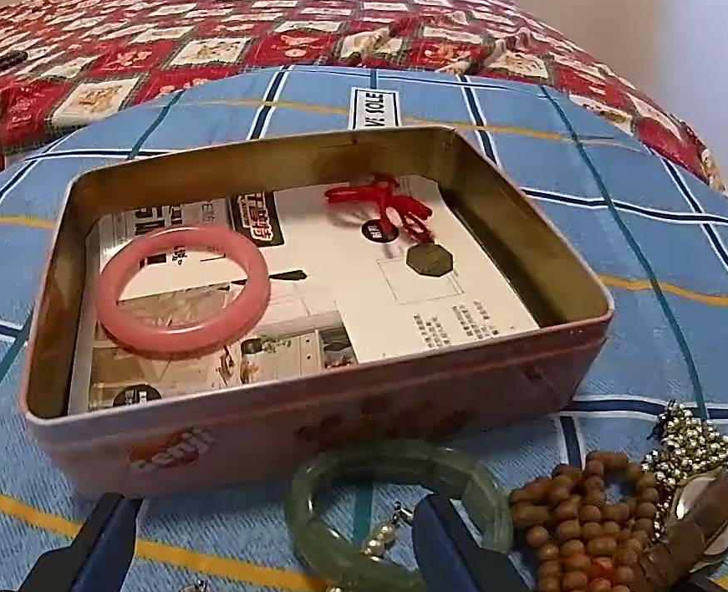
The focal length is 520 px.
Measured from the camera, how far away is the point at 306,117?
1.169 ft

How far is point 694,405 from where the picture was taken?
198mm

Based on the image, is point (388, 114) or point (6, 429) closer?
point (6, 429)

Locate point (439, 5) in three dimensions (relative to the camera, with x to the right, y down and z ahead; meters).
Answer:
(0.164, -0.553, 0.864)

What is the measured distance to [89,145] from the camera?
0.32 m

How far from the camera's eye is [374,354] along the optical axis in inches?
8.14

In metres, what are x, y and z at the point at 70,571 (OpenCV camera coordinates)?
(-0.049, 0.047, 0.068)

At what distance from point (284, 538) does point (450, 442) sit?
0.07 metres

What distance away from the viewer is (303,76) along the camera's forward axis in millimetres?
413

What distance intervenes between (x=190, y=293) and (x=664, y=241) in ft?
0.92

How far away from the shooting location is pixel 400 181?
0.941 ft

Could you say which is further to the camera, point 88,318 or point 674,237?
point 674,237

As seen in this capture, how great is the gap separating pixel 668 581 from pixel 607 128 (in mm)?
369

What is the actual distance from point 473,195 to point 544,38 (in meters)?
0.68

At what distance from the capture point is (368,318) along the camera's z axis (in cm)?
22.2

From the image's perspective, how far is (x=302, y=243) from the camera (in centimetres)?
25.7

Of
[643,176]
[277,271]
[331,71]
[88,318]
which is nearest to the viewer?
[88,318]

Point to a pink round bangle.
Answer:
(182, 289)

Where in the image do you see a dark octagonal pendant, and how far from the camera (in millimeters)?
(430, 259), 253 millimeters
